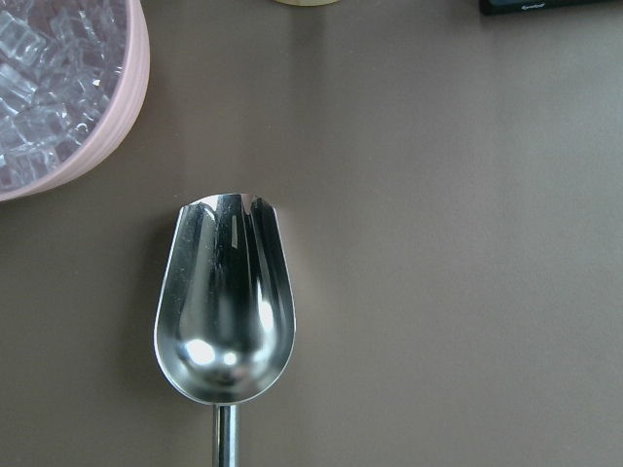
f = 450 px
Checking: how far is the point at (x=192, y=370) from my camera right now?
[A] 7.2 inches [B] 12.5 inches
B
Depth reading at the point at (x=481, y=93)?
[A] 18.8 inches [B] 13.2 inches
B
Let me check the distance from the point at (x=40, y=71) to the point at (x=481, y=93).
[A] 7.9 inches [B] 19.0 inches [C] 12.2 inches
C
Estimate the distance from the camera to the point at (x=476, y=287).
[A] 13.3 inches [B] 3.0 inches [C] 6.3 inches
A
